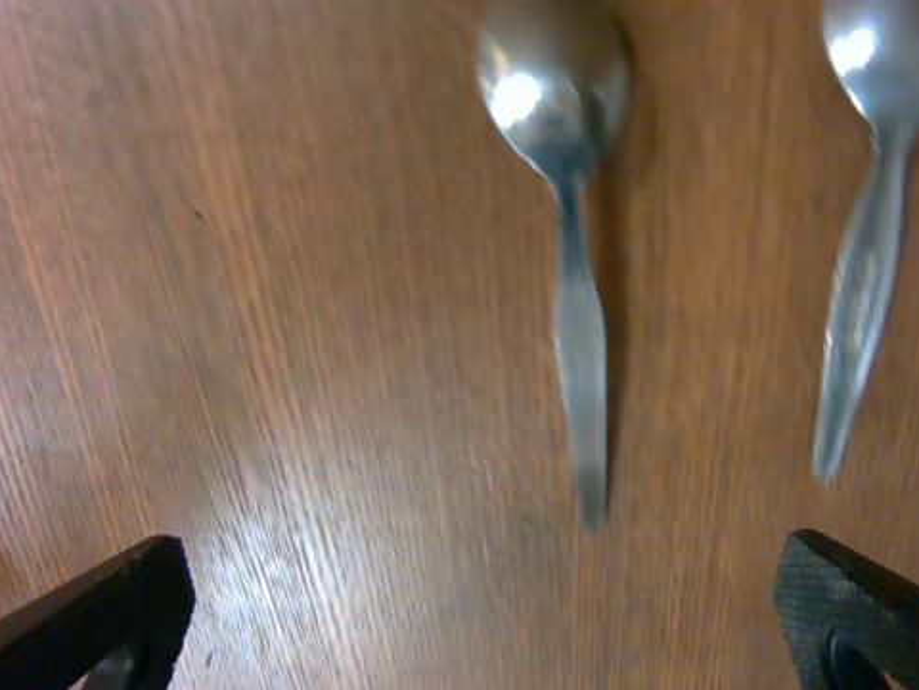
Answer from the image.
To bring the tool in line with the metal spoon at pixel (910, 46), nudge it right.
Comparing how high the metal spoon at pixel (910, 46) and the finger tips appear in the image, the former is higher.
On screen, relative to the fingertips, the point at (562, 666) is lower.
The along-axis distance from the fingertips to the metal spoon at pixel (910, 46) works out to 6 centimetres.
